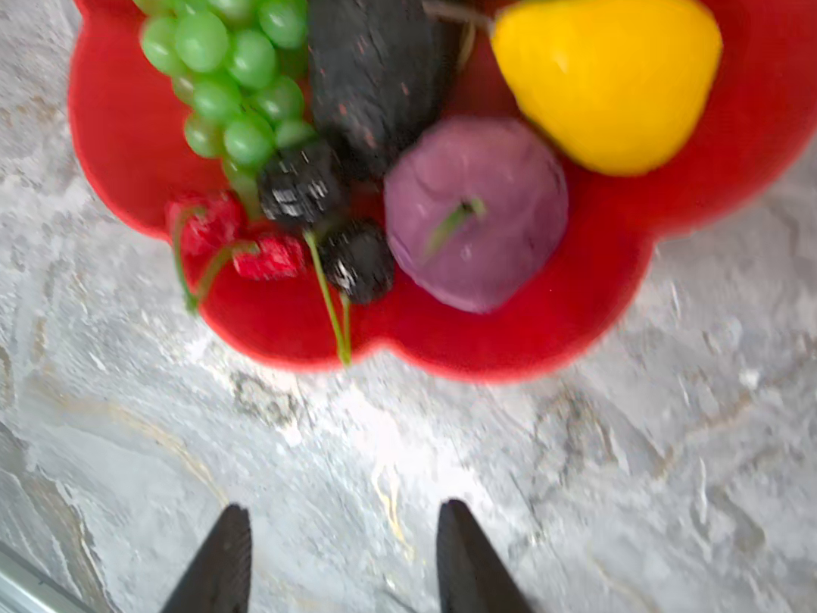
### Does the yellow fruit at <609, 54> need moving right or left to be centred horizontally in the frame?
left

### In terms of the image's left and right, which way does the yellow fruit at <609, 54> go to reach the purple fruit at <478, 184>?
left

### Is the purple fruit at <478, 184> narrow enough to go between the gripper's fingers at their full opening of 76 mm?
Yes

